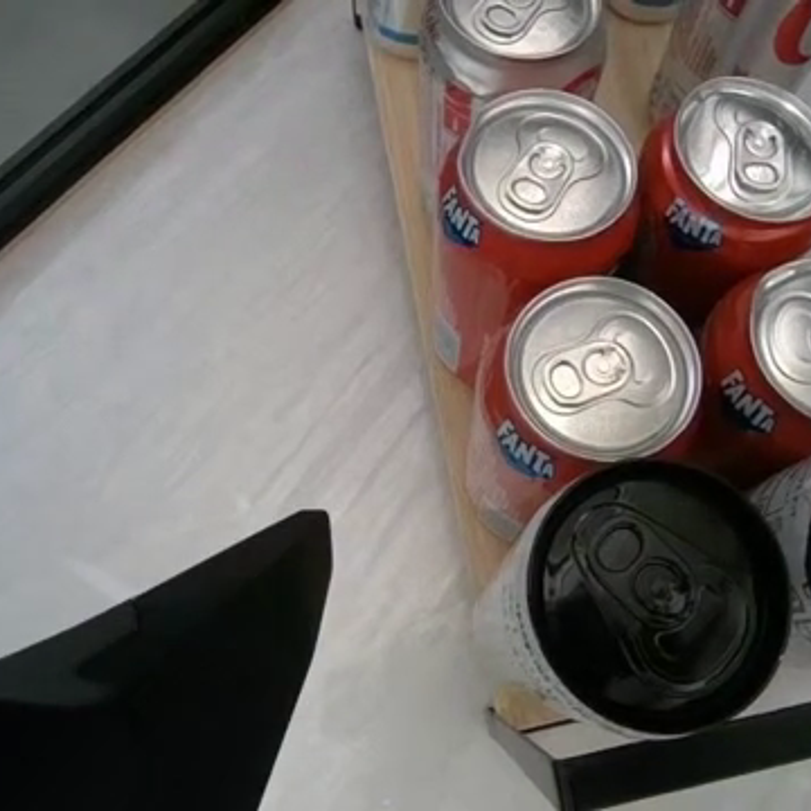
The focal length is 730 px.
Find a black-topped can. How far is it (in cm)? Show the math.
Position in the image: (631, 611)
Edge pixels: (581, 719), (713, 479)
Size in pixels = √((713 − 581)² + (719 − 479)²) = 274 px
Actual size ≈ 5.6 cm
Depth = focal length × actual size / size in pixels = 730 × 5.6 / 274 = 14.9 cm
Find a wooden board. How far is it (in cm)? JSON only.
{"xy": [636, 41], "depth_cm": 39.6}
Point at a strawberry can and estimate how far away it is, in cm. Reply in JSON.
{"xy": [586, 393], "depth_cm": 19.4}
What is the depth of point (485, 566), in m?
0.295
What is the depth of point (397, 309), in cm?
37.6
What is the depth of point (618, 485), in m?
0.154
